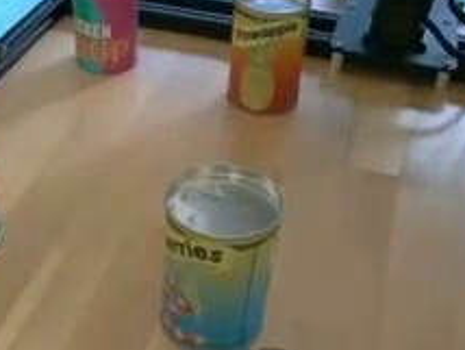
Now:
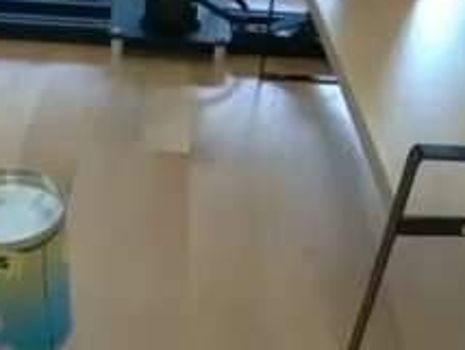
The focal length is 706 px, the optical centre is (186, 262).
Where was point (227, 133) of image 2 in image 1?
[439, 162]
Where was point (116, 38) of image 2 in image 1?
[337, 51]
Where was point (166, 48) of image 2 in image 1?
[386, 68]
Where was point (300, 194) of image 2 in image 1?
out of view
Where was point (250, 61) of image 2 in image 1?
out of view
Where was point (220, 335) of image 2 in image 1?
out of view
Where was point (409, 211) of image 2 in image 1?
out of view
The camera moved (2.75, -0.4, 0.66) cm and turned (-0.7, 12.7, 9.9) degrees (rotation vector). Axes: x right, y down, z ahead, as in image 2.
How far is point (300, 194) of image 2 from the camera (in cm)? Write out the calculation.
Same point in image 1: out of view, so can't triangulate
Depth ≈ 57.7 cm
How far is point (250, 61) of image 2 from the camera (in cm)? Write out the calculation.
Same point in image 1: out of view, so can't triangulate
Depth ≈ 74.5 cm
